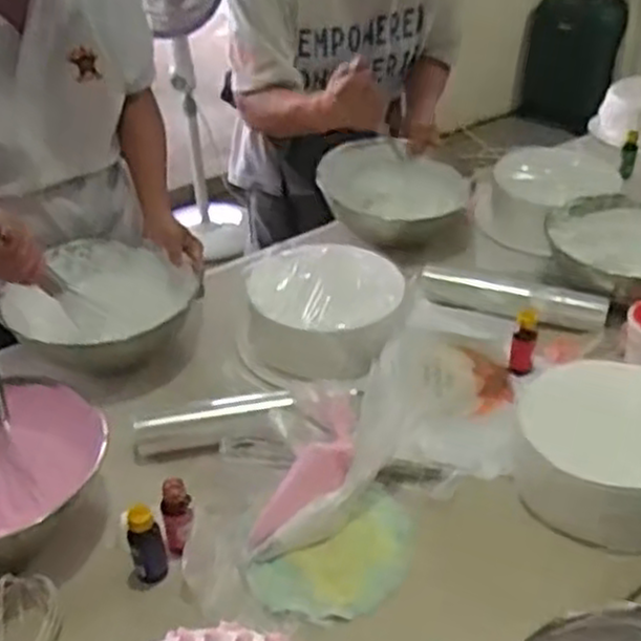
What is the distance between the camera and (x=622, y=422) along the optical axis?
0.781 m

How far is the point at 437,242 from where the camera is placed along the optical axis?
3.919 feet

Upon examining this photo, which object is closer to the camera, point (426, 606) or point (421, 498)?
point (426, 606)

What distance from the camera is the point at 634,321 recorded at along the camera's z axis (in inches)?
36.81

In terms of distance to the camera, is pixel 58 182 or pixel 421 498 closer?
pixel 421 498

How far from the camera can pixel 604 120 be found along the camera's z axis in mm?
1591

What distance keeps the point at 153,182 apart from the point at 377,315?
39.2cm

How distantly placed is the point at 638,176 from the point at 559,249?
1.405ft

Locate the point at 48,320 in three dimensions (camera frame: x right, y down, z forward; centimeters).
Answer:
(-32.4, 0.1, 96.0)

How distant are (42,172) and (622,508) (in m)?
0.809

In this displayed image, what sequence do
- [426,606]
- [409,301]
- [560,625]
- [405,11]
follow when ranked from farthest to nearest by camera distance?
1. [405,11]
2. [409,301]
3. [426,606]
4. [560,625]

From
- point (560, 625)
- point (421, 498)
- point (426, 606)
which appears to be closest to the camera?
point (560, 625)

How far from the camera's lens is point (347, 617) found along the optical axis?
0.692 meters

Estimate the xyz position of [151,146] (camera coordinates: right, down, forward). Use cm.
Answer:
(-23.7, -24.4, 114.1)

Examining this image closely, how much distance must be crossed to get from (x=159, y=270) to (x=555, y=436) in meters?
0.561

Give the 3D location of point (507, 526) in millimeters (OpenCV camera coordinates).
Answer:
(176, 193, 724)

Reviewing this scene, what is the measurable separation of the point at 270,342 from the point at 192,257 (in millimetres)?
159

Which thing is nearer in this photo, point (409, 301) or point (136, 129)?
point (409, 301)

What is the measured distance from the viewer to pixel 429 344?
3.236 feet

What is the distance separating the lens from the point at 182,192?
259.0 cm

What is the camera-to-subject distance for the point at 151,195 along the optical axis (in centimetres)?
112.3

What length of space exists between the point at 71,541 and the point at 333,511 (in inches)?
10.23

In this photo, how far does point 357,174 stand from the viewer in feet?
4.043
